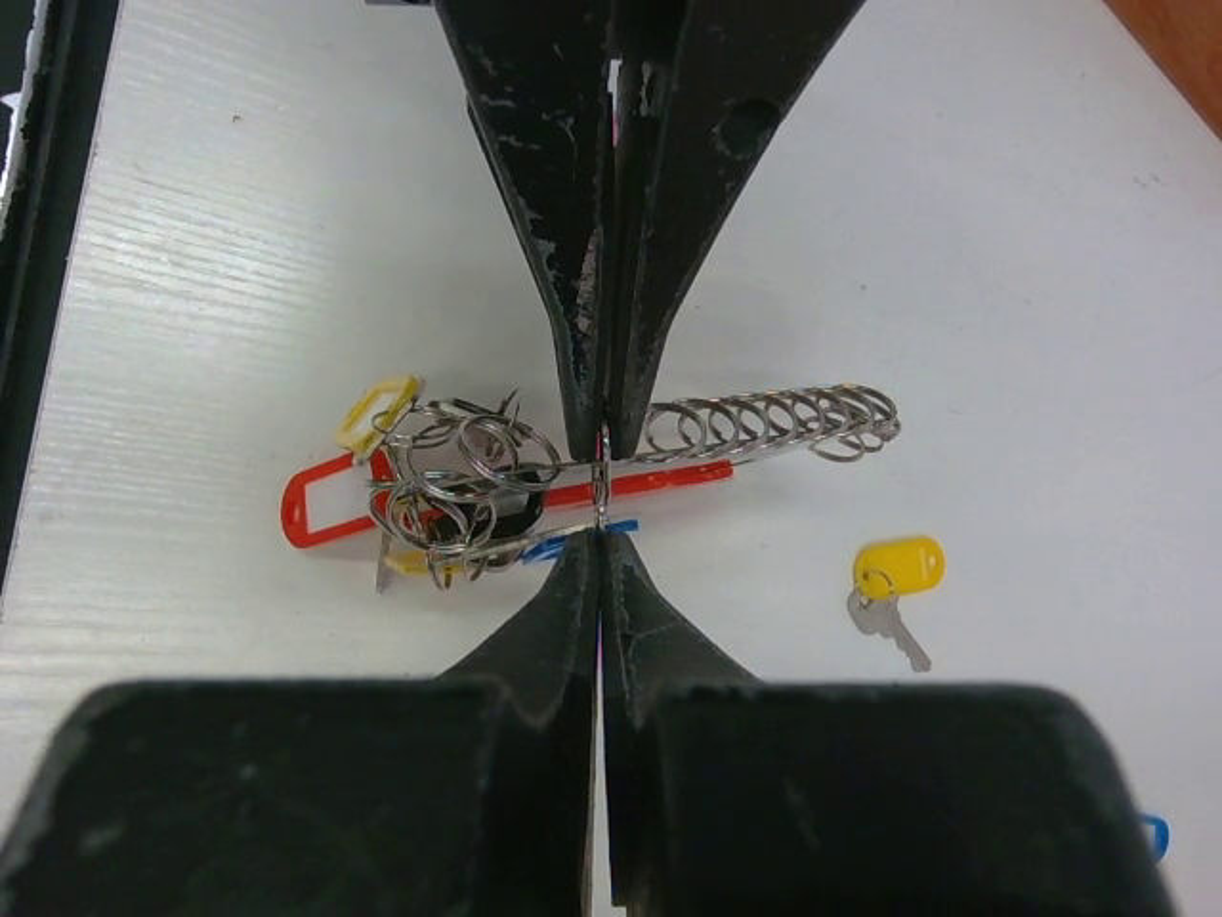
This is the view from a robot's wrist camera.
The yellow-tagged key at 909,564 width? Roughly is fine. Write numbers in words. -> Two centimetres.
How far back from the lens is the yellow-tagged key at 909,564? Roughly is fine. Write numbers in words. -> Thirty-one centimetres.
